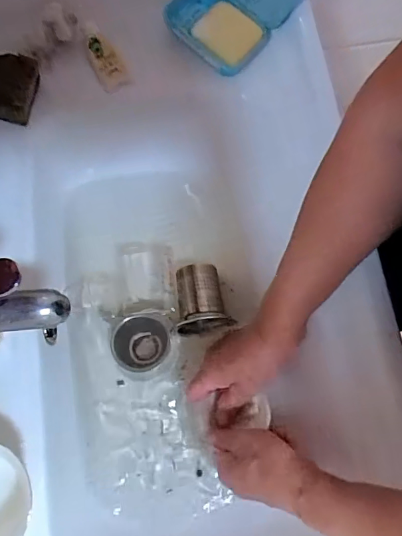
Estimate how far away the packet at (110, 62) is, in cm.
52.6
